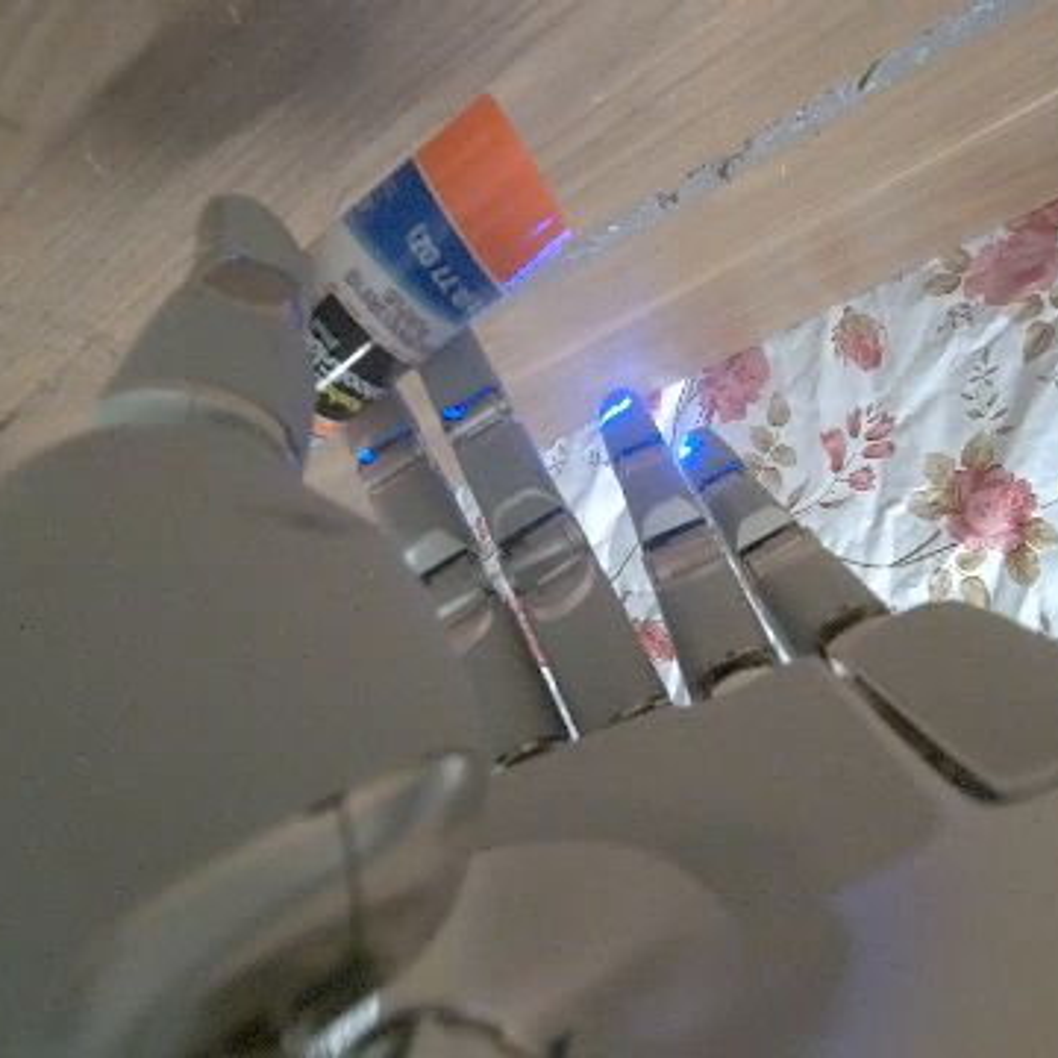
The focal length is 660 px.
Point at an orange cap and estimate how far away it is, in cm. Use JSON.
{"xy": [477, 163], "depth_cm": 11.5}
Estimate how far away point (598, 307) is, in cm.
35.7
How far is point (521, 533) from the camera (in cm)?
12.5
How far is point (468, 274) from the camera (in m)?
0.123
